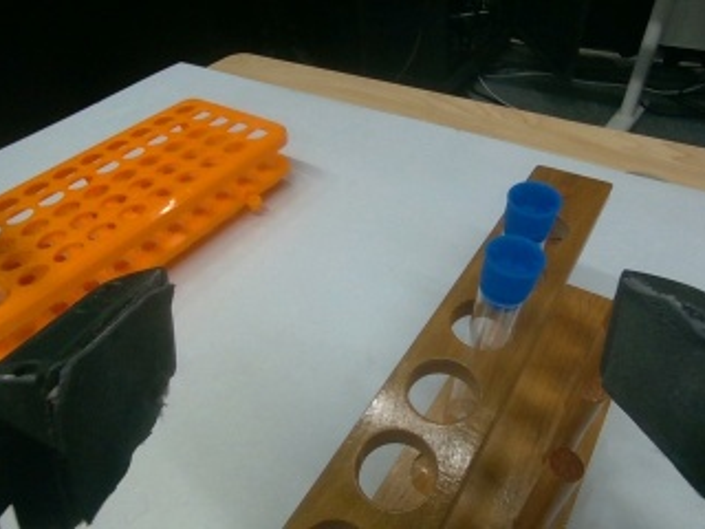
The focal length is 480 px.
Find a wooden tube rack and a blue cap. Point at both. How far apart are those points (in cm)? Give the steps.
Wooden tube rack: pixel (468, 472), depth ≈ 13.4 cm
Blue cap: pixel (516, 261), depth ≈ 13.7 cm
Gap in the image plane ≈ 6.1 cm
Depth gap = 13.7 - 13.4 = 0.3 cm
Straight-line distance = √(gap in the image plane² + depth gap²) = √(6.1² + 0.3²) = 6.1 cm
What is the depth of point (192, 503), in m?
0.217
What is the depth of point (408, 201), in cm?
36.1
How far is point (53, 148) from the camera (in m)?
0.487
